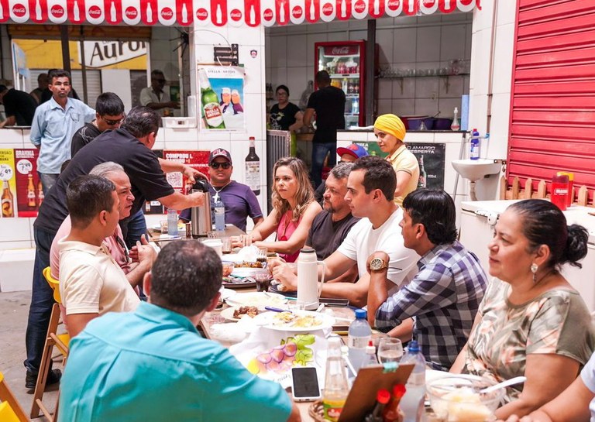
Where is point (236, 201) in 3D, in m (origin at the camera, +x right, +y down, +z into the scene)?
(-0.49, -0.08, 4.89)

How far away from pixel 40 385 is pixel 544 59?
15.5 ft

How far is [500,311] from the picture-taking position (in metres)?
2.12

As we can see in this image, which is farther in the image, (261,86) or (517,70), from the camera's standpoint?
(261,86)

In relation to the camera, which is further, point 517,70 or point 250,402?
point 517,70

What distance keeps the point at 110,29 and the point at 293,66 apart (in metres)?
2.92

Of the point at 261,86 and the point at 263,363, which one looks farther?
the point at 261,86

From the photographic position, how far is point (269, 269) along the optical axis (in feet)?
10.4

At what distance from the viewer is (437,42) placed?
30.2 feet

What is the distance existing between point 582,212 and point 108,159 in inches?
132

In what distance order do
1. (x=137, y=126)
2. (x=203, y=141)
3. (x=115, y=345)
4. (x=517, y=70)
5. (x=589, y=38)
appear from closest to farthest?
(x=115, y=345), (x=137, y=126), (x=589, y=38), (x=517, y=70), (x=203, y=141)

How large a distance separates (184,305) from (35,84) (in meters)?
9.35

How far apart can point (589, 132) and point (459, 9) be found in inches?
88.3

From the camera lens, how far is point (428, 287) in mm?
2432

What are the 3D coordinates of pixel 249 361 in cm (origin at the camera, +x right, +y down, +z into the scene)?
(-17, 54, 213)

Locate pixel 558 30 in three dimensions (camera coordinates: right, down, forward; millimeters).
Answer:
(2225, -1536, 5121)

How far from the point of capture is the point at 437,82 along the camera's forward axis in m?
9.20

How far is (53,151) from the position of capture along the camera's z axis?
241 inches

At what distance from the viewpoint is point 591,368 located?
5.93ft

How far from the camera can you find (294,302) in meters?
2.83

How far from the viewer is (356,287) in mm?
2951

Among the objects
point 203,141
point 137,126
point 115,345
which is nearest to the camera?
point 115,345

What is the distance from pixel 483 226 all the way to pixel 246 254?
1958 millimetres
